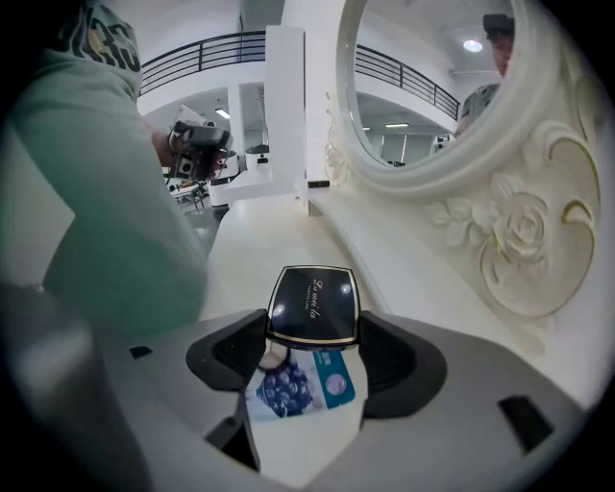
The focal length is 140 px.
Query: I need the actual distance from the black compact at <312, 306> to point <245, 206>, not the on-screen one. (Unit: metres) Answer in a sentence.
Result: Going straight from the black compact at <312, 306> to point <245, 206> covers 0.612 m.
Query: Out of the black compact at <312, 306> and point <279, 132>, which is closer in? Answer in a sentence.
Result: From the camera's viewpoint, the closer of the black compact at <312, 306> and point <279, 132> is the black compact at <312, 306>.
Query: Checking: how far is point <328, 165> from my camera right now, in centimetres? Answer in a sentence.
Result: Point <328, 165> appears at a camera distance of 50.0 cm.
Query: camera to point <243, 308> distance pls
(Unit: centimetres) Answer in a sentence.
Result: Point <243, 308> has a depth from the camera of 21.9 cm.
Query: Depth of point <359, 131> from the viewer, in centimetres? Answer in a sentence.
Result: The camera is separated from point <359, 131> by 33.9 cm.
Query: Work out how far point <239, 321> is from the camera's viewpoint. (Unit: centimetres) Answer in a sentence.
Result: Point <239, 321> sits 8.0 cm from the camera.
